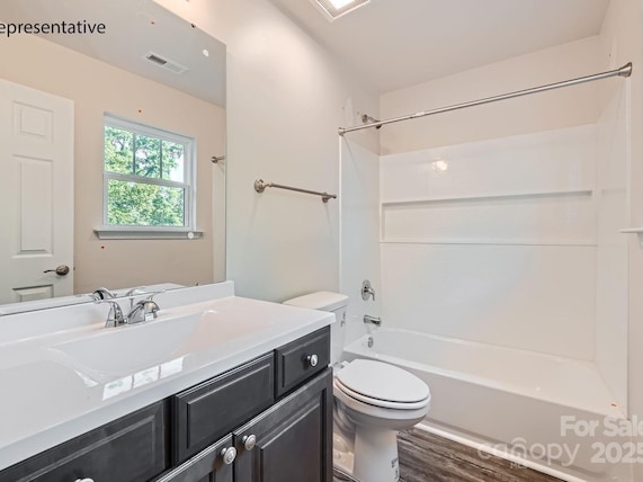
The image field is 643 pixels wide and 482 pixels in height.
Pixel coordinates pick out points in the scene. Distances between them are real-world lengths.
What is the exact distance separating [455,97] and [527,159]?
2.44ft

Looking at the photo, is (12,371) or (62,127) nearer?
(12,371)

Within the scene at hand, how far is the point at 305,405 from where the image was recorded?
945 mm

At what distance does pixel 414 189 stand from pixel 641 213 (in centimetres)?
146

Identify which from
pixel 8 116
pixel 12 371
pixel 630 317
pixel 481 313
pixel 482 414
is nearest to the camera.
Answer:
pixel 12 371

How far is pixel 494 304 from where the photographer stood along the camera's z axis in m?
2.32

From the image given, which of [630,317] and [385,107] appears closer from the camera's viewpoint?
[630,317]

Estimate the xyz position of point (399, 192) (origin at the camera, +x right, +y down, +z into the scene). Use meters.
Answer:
(0.67, -0.42, 2.67)

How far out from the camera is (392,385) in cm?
146

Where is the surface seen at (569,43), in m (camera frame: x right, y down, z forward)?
(1.65, -1.31, 2.07)

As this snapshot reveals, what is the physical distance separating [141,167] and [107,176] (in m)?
0.13

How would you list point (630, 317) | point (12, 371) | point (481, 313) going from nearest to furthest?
1. point (12, 371)
2. point (630, 317)
3. point (481, 313)

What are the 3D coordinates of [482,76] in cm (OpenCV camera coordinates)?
(123, -126, 237)

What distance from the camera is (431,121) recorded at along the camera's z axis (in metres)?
2.57

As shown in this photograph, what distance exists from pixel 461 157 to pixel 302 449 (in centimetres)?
227

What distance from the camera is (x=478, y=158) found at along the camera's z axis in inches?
92.5

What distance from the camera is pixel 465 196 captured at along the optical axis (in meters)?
2.38

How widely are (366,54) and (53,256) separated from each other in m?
2.14

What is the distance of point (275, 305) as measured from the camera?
117 cm

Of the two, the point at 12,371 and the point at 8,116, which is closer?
the point at 12,371

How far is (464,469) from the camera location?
1.56 meters

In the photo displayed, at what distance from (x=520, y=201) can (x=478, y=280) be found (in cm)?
66

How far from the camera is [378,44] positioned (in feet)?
6.66
